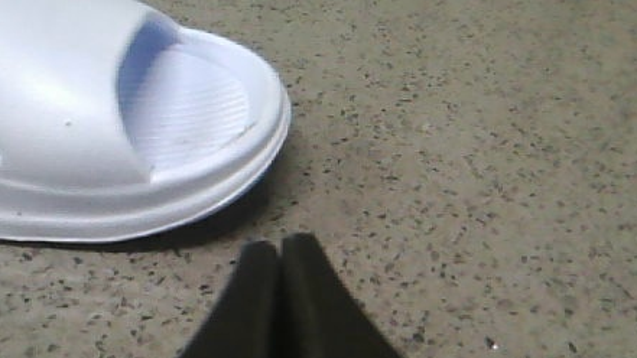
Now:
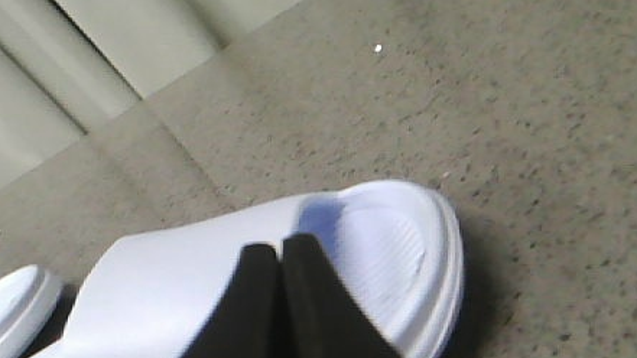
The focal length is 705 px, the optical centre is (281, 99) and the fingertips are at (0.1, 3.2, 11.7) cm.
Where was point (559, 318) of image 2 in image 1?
[322, 239]
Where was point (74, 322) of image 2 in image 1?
out of view
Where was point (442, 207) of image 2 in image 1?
[285, 101]
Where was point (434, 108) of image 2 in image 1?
[289, 14]
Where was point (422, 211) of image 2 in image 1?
[265, 92]
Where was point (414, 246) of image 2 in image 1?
[238, 113]
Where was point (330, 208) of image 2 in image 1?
[163, 36]
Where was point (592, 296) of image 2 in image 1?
[359, 236]
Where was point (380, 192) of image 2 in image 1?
[227, 53]
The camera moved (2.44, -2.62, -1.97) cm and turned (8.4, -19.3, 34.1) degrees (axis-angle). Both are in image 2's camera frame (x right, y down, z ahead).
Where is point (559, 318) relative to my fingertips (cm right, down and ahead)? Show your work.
In image 1: (322, 239)
Lens distortion: small
Corrected for the turn = (322, 239) rotated by (-8.4, 19.3, -34.1) degrees = (685, 235)
Parallax in x = 685 - 559 = 126 px
Pixels from centre = 685 - 281 = 404 px
Depth = (focal length × move right - pixels from centre × move ahead) / parallax = (705 × 2.44 - 404 × (-1.97)) / 126 = (1720.2 - (-795.88)) / 126 = 2516.08 / 126 = 20.0 cm
Right of the camera = (x - centre x) × depth / focal length = (559 - 281) × 20.0 / 705 = 7.9 cm
Down from the camera = (y - centre y) × depth / focal length = (318 - 99) × 20.0 / 705 = 6.2 cm
Offset = (right, down, depth) - fingertips = (7.9, 6.2, 20.0) - (0.1, 3.2, 11.7) = (7.8, 3.0, 8.3) cm
Between the fingers? no
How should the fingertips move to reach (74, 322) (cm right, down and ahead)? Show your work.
In image 1: out of view, so can't triangulate
Estimated depth ≈ 22.6 cm
Right of the camera = (x - centre x) × depth / focal length = (74 - 281) × 22.6 / 705 = -6.6 cm
Down from the camera = (y - centre y) × depth / focal length = (322 - 99) × 22.6 / 705 = 7.1 cm
Offset = (right, down, depth) - fingertips = (-6.6, 7.1, 22.6) - (0.1, 3.2, 11.7) = (-6.7, 3.9, 10.9) cm
Between the fingers? no
